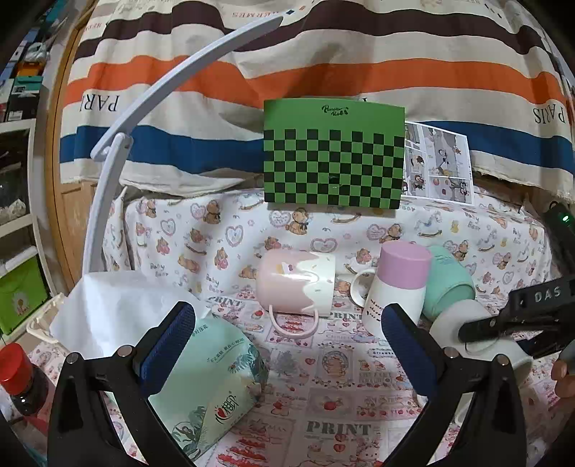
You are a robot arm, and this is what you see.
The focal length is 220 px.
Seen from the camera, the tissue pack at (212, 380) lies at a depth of 13.7 centimeters.
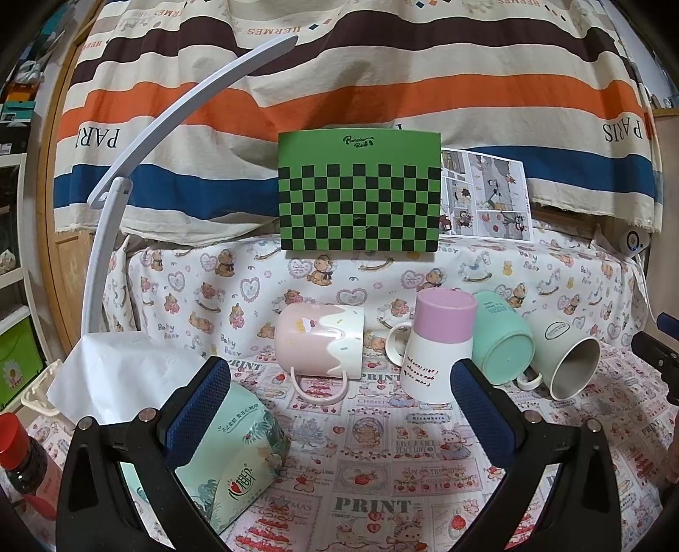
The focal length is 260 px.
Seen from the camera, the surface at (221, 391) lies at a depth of 9.5 centimeters.
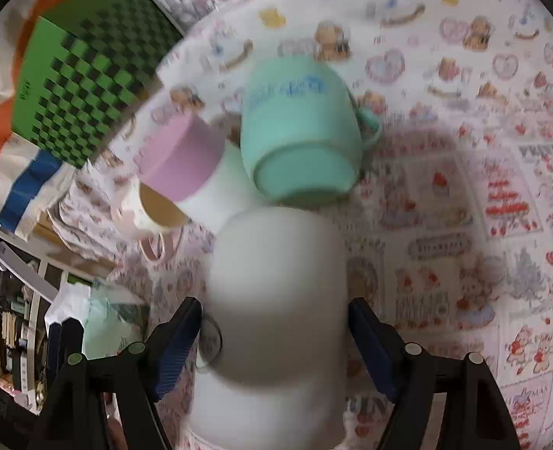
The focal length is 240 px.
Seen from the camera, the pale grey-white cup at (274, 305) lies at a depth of 8.3 centimeters.
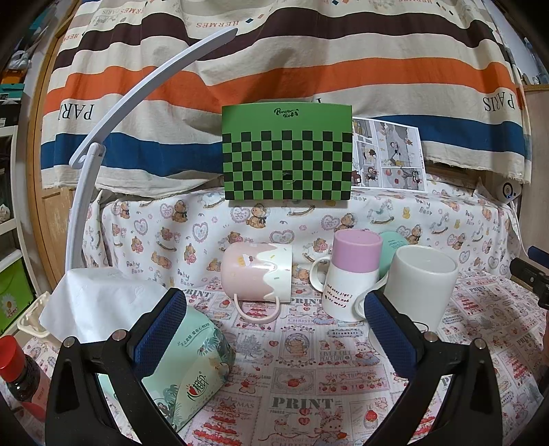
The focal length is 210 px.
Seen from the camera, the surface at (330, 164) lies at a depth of 26.1 centimeters.
